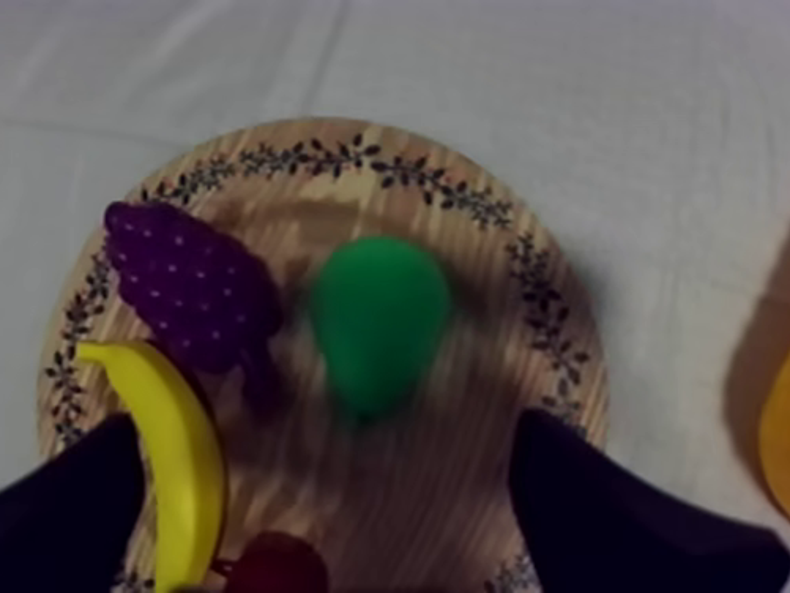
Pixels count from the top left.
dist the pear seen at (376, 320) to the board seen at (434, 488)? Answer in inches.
3.7 inches

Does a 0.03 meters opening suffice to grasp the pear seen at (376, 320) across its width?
no

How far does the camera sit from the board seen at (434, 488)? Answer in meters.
0.286 meters

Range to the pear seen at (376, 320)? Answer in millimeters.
256 millimeters

